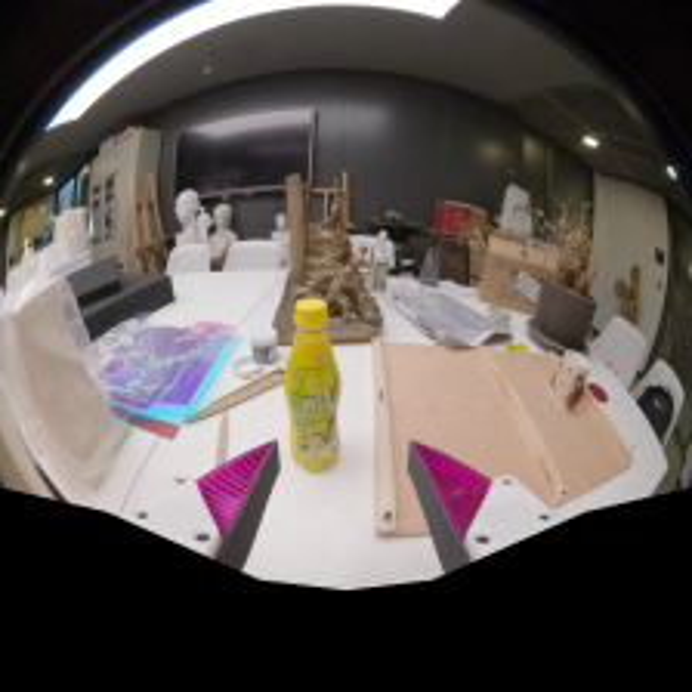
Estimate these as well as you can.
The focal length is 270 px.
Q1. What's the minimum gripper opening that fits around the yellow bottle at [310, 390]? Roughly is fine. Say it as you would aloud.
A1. Fifty-three millimetres.

